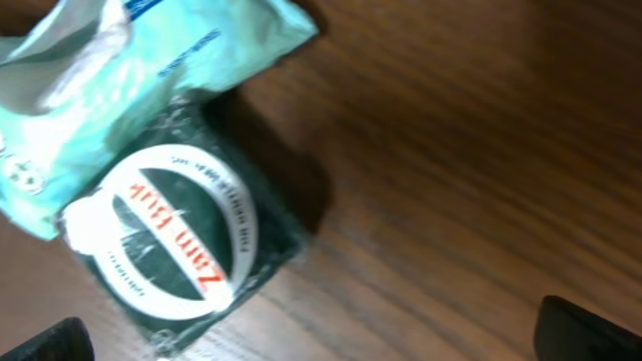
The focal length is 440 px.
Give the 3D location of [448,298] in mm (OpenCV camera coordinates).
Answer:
(45, 42, 153)

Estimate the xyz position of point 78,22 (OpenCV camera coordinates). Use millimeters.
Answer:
(-68, -44, 119)

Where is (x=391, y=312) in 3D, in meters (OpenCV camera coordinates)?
(0.025, 0.047, 0.155)

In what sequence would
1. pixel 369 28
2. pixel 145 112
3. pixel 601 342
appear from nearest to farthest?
pixel 601 342
pixel 145 112
pixel 369 28

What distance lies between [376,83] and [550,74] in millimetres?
58

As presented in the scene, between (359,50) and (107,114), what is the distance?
85 millimetres

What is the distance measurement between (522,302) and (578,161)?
5.2 centimetres

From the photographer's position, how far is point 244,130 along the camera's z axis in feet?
0.513

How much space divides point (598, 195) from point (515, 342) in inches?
2.26

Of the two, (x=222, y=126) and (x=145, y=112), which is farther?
(x=222, y=126)

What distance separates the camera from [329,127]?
0.154 metres

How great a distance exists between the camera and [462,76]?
15.1 cm

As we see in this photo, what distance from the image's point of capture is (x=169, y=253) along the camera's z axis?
0.447ft

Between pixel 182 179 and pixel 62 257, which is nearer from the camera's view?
pixel 182 179

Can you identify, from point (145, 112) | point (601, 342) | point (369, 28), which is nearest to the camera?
point (601, 342)

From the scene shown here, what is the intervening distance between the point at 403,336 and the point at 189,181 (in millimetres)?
92

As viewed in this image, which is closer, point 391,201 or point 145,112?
point 145,112

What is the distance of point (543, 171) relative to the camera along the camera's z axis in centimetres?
15.0

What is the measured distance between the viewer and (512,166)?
151mm

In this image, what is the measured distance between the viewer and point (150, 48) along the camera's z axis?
0.121 metres

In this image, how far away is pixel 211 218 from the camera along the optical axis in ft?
0.442

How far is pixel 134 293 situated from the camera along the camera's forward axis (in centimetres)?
13.7

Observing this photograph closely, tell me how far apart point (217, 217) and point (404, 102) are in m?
0.075
